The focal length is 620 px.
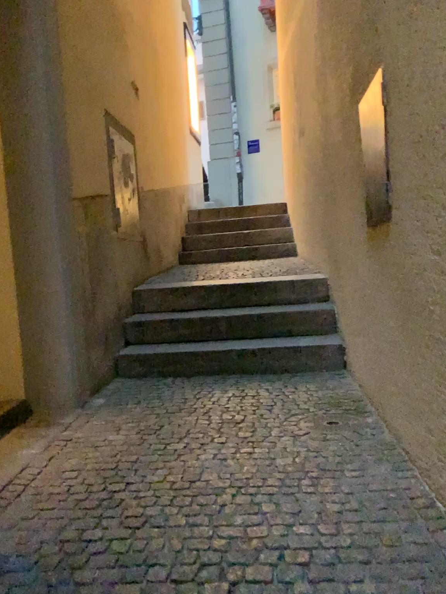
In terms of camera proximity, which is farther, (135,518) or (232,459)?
(232,459)

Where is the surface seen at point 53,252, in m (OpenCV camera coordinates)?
(-0.83, -0.22, 3.01)

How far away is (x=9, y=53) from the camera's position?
9.73ft

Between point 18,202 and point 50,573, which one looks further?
point 18,202

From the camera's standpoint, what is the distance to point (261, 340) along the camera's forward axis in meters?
3.89

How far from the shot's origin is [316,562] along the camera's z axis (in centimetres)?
144

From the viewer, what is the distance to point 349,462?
2080mm

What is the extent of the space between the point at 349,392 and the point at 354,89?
1436mm

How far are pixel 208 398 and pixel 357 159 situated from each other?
1.35 m

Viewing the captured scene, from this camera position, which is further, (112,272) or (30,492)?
(112,272)

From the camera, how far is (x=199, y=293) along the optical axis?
4.48m

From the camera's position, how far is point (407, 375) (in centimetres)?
208

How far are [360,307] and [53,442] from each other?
1.61m

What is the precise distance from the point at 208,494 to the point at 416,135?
1.21m

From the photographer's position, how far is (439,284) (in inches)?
64.2

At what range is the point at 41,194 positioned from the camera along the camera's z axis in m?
2.99

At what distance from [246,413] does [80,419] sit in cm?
77

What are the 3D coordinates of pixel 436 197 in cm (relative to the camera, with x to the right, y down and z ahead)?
(55, -26, 159)

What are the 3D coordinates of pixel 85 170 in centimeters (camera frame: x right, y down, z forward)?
(-77, -70, 345)

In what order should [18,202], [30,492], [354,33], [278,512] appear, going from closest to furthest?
[278,512]
[30,492]
[354,33]
[18,202]

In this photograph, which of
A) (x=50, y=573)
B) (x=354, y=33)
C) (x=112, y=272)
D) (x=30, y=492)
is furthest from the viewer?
(x=112, y=272)

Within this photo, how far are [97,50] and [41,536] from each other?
9.93 ft

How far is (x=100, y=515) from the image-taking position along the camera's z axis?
69.5 inches
